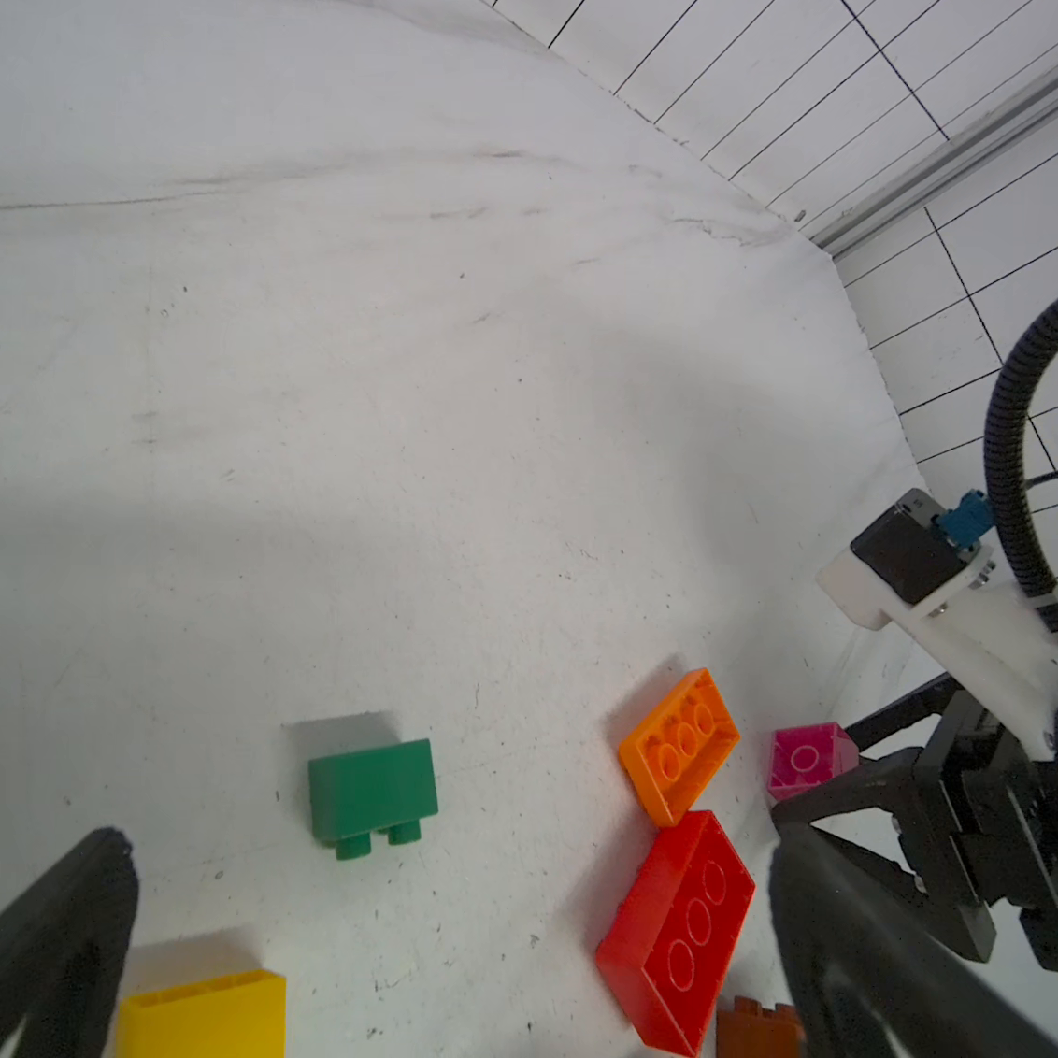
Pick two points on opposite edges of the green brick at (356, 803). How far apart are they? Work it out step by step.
Actual size ≈ 3.4 cm
Opposite edges: (311, 812), (435, 790)
Apparent size = √((435 − 311)² + (812 − 790)²) = 126 px
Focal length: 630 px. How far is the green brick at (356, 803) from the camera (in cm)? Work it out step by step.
Distance from the camera = focal length × actual size / apparent size = 630 × 3.4 / 126 = 17.0 cm
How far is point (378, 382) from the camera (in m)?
0.239
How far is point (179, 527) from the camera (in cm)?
17.5
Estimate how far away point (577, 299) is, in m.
0.348
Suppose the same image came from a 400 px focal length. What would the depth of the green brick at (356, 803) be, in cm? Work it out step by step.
Distance from the camera = focal length × actual size / apparent size = 400 × 3.4 / 126 = 10.8 cm
